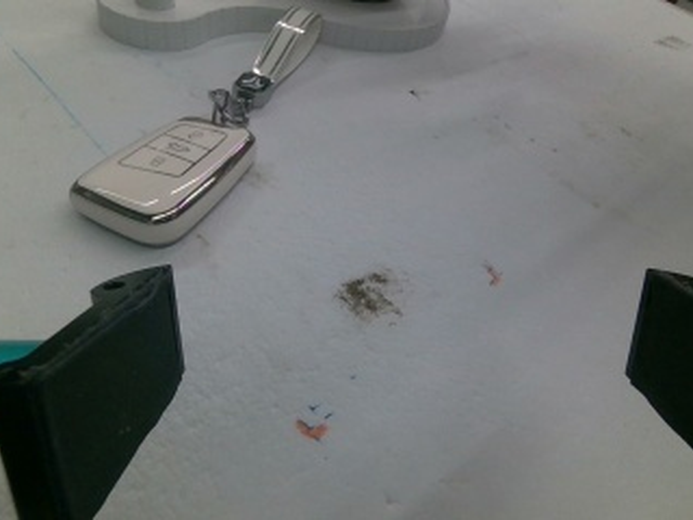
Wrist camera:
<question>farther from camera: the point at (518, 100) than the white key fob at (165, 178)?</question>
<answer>Yes.</answer>
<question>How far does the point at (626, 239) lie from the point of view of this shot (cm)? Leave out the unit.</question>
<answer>22.8</answer>
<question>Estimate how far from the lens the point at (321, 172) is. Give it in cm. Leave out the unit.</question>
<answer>21.5</answer>
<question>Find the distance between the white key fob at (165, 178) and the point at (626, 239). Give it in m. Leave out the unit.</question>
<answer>0.213</answer>
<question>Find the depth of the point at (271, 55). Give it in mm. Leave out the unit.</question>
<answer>253</answer>
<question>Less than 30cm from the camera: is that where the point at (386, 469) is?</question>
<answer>Yes.</answer>
